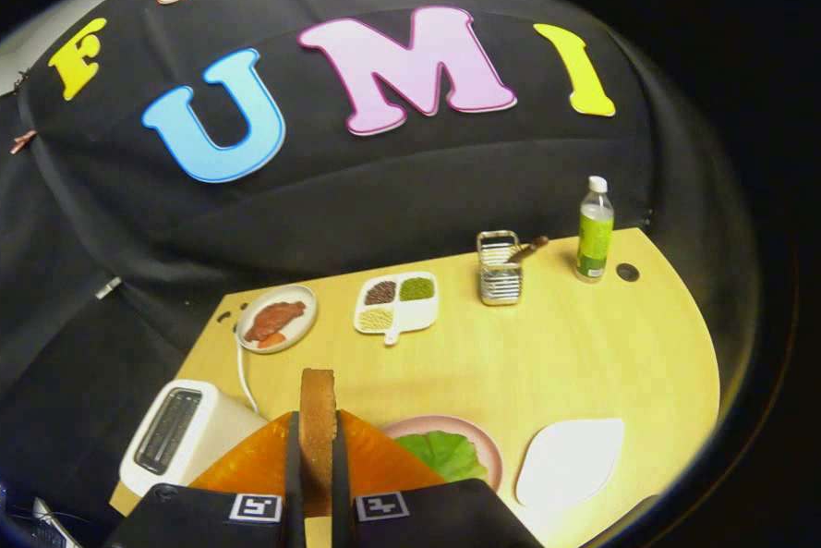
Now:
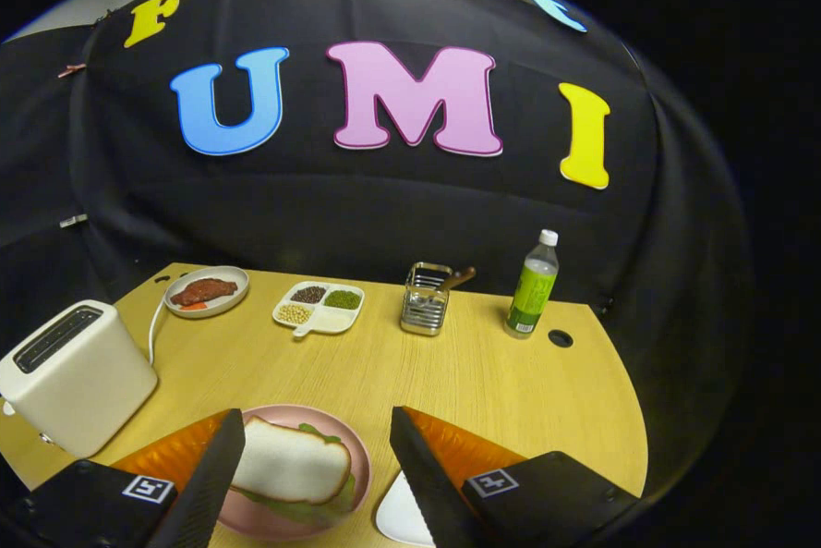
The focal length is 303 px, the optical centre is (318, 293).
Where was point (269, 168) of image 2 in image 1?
[292, 177]
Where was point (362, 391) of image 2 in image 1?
[471, 382]
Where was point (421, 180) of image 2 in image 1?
[449, 147]
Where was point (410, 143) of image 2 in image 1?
[427, 113]
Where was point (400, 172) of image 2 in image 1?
[426, 145]
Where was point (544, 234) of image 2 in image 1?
[592, 181]
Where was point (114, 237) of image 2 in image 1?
[155, 288]
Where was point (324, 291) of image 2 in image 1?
[394, 285]
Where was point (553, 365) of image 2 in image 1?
[629, 303]
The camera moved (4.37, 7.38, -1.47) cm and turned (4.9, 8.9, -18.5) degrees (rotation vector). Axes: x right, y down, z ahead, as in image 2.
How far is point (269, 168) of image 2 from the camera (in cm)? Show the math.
Match in image 1: (292, 177)
Lens distortion: too large to triangulate
Depth ≈ 64.3 cm
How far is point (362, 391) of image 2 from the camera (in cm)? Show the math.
Match in image 1: (471, 382)
Lens distortion: too large to triangulate
Depth ≈ 40.1 cm
